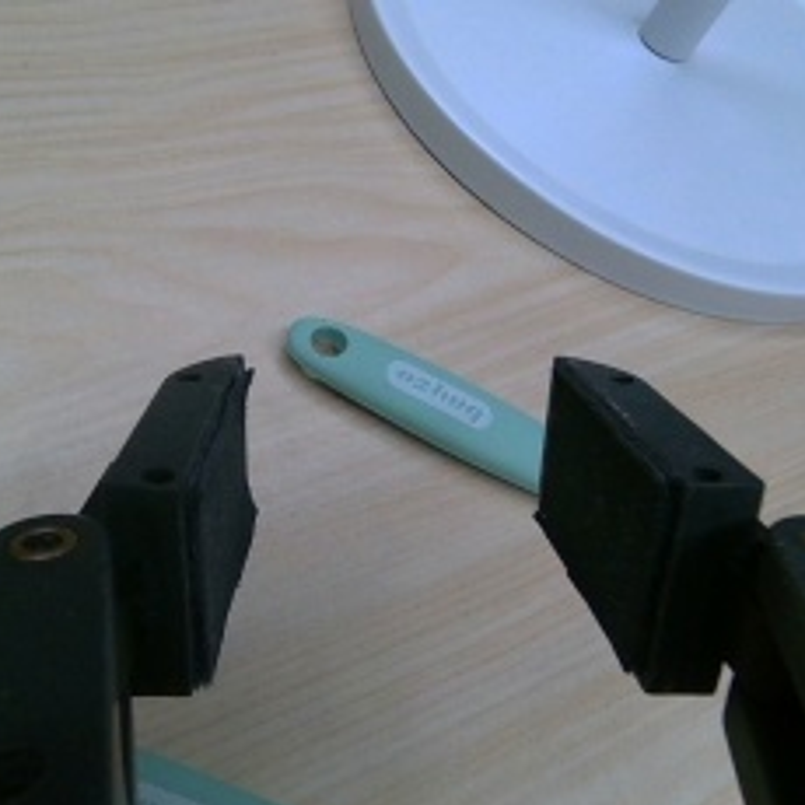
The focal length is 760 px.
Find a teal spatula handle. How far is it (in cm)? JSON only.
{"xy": [425, 397], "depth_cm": 15.8}
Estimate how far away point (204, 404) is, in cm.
9.2
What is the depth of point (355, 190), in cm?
19.3
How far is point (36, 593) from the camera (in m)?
0.065
